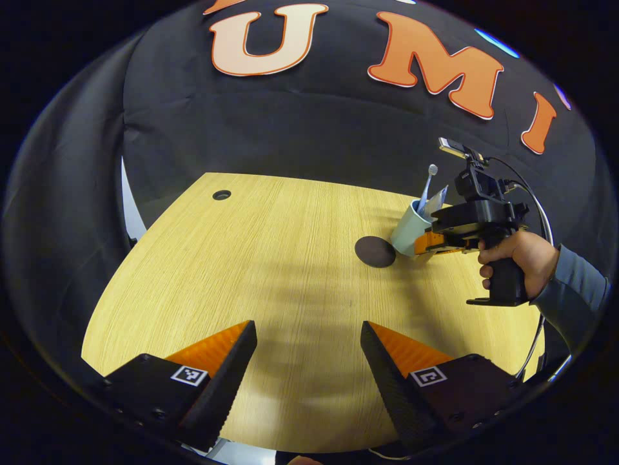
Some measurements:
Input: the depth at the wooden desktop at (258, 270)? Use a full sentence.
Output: Relative to the camera, the wooden desktop at (258, 270) sits at a depth of 0.348 m.
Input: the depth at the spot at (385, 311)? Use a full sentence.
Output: Relative to the camera, the spot at (385, 311) sits at a depth of 0.303 m.
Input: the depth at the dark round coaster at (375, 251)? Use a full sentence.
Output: Relative to the camera, the dark round coaster at (375, 251) sits at a depth of 0.413 m.
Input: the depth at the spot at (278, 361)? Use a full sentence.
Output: Relative to the camera, the spot at (278, 361) sits at a depth of 0.228 m.
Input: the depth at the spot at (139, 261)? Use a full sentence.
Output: Relative to the camera, the spot at (139, 261) sits at a depth of 0.313 m.
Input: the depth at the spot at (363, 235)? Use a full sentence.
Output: Relative to the camera, the spot at (363, 235) sits at a depth of 0.451 m.
